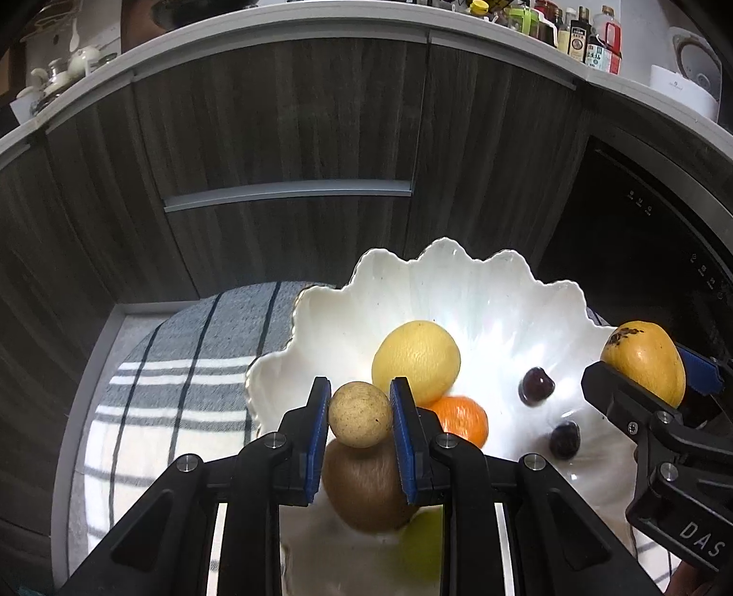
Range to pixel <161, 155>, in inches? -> Looks like 18.4 in.
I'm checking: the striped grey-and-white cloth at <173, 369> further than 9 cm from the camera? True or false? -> True.
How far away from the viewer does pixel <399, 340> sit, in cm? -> Roughly 17.8 cm.
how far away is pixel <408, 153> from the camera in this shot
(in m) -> Roughly 0.548 m.
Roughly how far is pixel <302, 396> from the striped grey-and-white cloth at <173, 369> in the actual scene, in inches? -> 5.4 in
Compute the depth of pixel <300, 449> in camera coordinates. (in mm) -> I'd estimate 71 mm.
